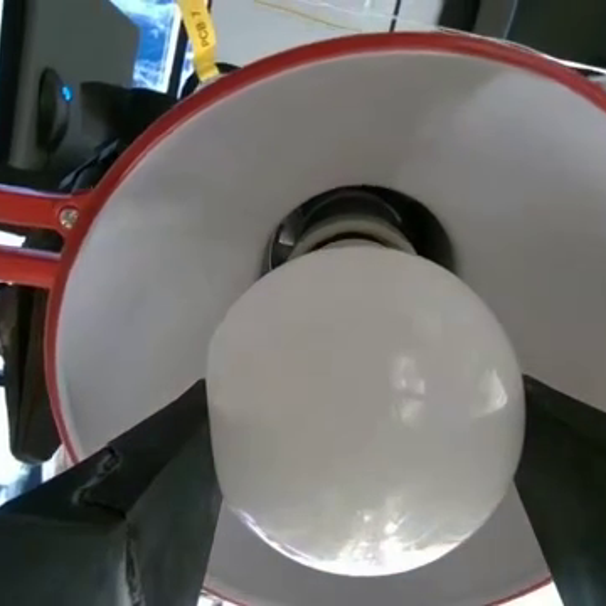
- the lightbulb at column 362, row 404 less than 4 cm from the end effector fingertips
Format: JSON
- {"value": true}
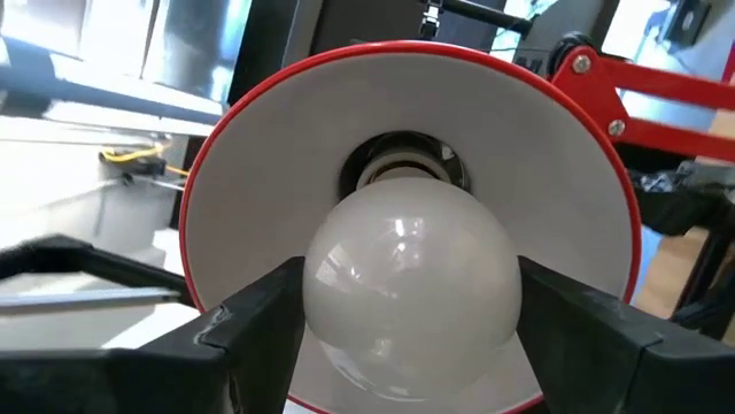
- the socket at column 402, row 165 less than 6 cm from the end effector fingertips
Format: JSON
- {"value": true}
